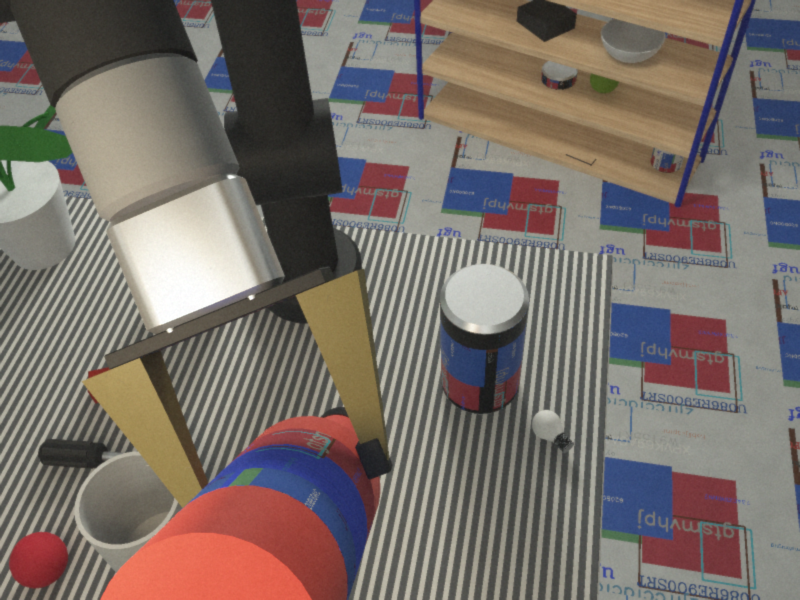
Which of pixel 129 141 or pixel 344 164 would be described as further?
pixel 344 164

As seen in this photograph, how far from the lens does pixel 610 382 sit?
1653mm

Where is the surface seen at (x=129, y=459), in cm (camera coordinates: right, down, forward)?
(-18.8, 11.1, 57.2)

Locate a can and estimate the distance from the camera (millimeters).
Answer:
[482,337], 596 millimeters

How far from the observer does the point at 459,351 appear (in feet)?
2.037

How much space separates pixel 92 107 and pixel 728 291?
1702mm

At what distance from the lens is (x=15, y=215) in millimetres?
746

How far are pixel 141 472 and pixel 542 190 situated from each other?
155.7 cm

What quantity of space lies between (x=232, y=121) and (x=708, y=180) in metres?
1.631

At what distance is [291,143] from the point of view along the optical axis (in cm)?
61.6

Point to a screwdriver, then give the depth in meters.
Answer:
[74,453], 0.658 meters

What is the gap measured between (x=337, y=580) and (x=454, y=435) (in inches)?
17.66

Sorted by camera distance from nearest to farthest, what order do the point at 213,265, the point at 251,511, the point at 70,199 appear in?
1. the point at 251,511
2. the point at 213,265
3. the point at 70,199

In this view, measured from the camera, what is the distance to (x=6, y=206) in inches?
29.67

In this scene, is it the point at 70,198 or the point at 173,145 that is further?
the point at 70,198

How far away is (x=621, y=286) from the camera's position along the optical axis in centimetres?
180.4

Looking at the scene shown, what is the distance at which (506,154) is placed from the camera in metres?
2.085

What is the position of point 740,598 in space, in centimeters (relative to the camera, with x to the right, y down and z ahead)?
(57.1, 50.0, 137.9)

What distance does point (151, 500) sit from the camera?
62.2cm
